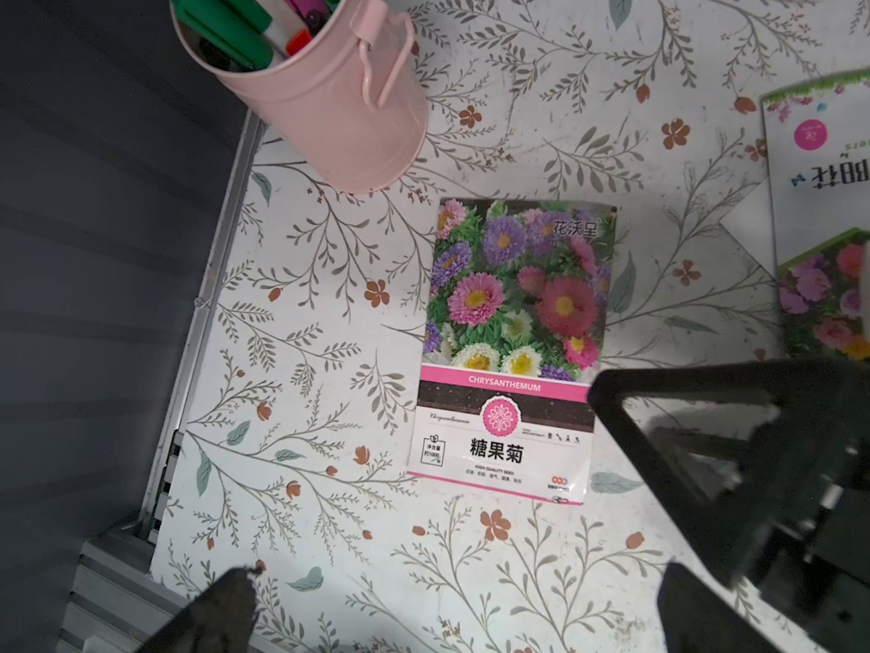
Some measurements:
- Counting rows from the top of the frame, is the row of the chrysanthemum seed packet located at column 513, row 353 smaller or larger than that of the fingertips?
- The row number is smaller for the chrysanthemum seed packet located at column 513, row 353.
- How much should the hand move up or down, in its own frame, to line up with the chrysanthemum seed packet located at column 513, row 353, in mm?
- The gripper should go 28 mm down.
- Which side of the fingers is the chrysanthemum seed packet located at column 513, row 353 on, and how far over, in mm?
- From here, 43 mm to the right.
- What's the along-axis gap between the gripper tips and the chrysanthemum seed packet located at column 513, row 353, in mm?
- About 173 mm along the axis.
